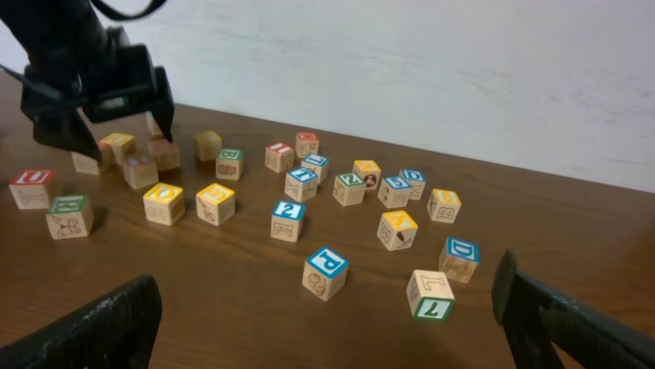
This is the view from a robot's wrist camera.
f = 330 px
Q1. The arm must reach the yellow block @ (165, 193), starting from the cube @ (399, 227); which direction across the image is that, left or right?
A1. left

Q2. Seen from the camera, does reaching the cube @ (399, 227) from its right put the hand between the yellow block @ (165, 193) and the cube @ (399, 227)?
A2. no

